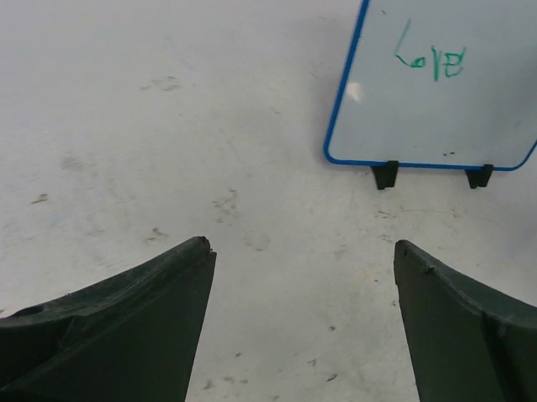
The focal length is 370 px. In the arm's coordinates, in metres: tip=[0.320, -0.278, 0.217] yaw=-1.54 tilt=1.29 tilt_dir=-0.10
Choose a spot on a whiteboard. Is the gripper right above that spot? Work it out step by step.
Whiteboard: pixel (466, 65)
Spot straight below the gripper: (217, 301)
Gap right in the picture: about 0.206 m
Gap up in the picture: about 0.234 m
Picture right, in the arm's axes = (cos(yaw), sin(yaw)) = (cos(-1.54), sin(-1.54)) = (0.031, -1.000)
Picture up, in the arm's axes = (-sin(yaw), cos(yaw)) = (1.000, 0.031)
Move = gap right * picture right + gap up * picture up = 0.206 * (0.031, -1.000) + 0.234 * (1.000, 0.031) = (0.240, -0.199) m
Goal = tip + move = (0.320, -0.278) + (0.240, -0.199) = (0.560, -0.477) m
Length of the move = sqrt(0.240^2 + (-0.199)^2) = 0.312 m
Lined up (within 0.02 m)? 0.312 >= 0.02, so no
